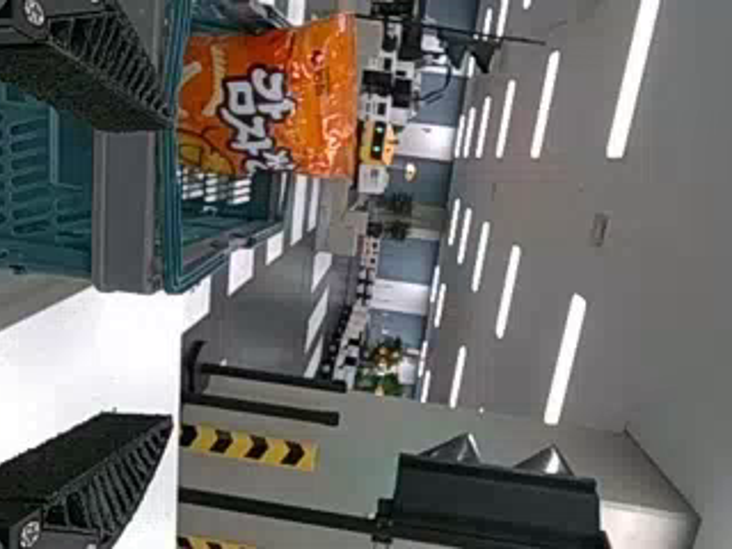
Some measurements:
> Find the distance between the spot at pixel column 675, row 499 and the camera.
About 251.8 centimetres from the camera.
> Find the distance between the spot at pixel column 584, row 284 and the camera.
About 418.6 centimetres from the camera.
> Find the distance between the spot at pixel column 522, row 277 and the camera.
About 598.4 centimetres from the camera.
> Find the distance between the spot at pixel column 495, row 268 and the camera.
About 738.7 centimetres from the camera.
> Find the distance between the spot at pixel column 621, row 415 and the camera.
About 328.2 centimetres from the camera.
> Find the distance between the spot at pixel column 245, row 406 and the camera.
About 247.9 centimetres from the camera.
